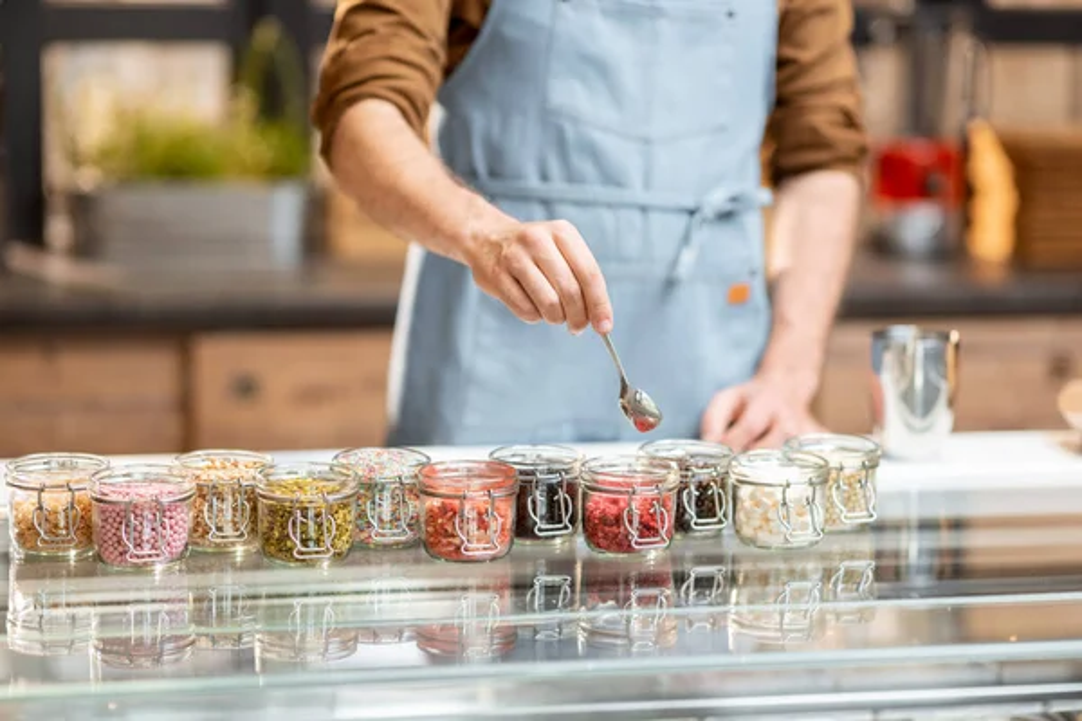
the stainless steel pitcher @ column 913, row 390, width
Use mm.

76 mm

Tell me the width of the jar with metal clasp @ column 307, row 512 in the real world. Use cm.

7.6 cm

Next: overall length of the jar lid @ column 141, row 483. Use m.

0.077 m

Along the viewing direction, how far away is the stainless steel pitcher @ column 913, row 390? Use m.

2.278 m

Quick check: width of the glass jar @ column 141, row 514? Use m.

0.077 m

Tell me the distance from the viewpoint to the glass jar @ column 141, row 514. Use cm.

183.2 cm

